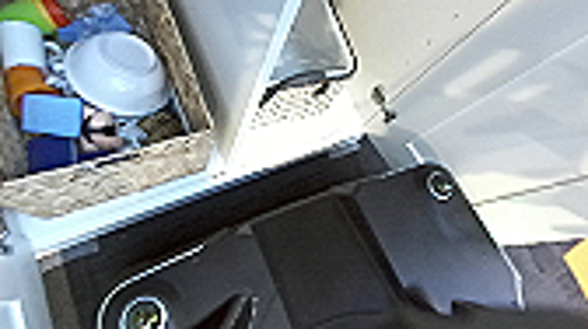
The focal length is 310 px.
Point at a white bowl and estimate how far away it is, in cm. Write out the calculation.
Position in the image: (113, 75)
Edge pixels: (83, 93), (155, 57)
Size in pixels = sqrt((155 - 83)^2 + (93 - 57)^2) = 80 px
Physical size: about 13.8 cm
Depth = focal length * physical size / size in pixels = 310 * 13.8 / 80 = 53.5 cm
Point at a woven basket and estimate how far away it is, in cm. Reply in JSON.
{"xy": [50, 194], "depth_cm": 46.7}
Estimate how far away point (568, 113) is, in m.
0.47
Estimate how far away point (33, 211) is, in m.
0.50
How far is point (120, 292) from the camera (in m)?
0.41
